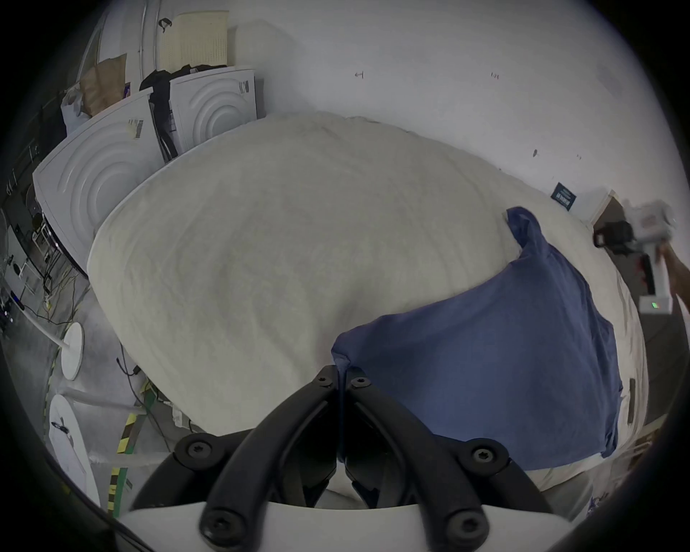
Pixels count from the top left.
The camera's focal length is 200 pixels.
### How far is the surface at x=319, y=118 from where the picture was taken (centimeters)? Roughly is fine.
roughly 74 cm

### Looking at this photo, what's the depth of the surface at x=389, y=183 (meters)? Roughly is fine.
roughly 0.38 m

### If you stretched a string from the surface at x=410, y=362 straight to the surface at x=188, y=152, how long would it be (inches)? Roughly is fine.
roughly 34 in

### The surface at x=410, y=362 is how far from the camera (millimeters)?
roughly 187 mm

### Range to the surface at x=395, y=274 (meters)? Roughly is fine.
roughly 0.25 m

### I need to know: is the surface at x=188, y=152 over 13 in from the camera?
yes

